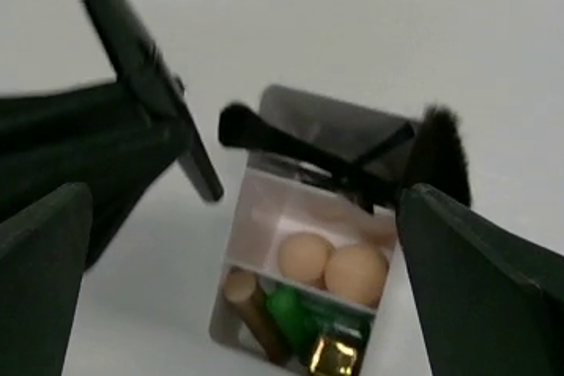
Please estimate how far the box seen at (319, 337) lies ahead of the gripper tips along its pointing axis. Roughly is fine. Write numbers in words.
=> Five centimetres.
The box seen at (319, 337) on the left side of the tool? (yes/no)
=> No.
